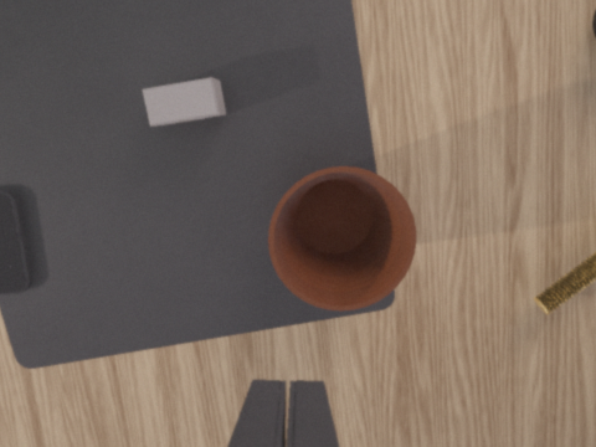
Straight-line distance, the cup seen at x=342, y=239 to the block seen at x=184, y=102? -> 0.142 m
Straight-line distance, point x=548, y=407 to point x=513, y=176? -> 0.185 m
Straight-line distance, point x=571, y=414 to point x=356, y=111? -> 0.289 m
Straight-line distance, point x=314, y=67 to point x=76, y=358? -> 0.277 m
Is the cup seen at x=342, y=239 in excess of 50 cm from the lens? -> no
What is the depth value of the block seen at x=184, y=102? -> 0.324 m
